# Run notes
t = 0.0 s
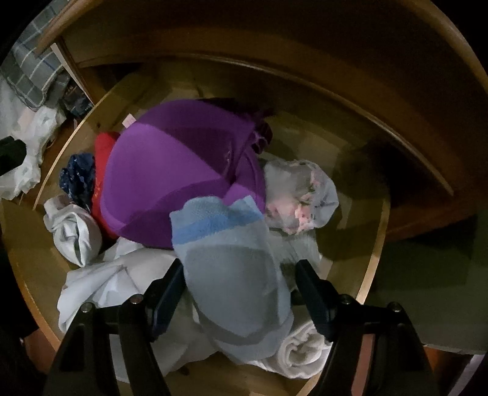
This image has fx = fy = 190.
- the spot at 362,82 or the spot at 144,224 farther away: The spot at 144,224
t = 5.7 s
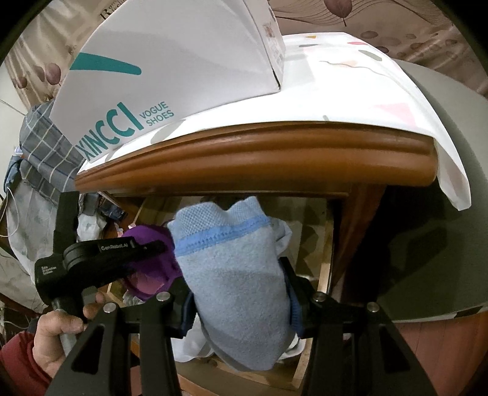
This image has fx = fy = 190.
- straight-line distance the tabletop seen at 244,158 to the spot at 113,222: 122.8 centimeters
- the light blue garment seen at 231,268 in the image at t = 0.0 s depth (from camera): 9.0 centimeters
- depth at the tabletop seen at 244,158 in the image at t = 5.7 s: 9.7 centimeters
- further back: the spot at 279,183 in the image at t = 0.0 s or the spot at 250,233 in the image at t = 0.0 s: The spot at 279,183 in the image at t = 0.0 s
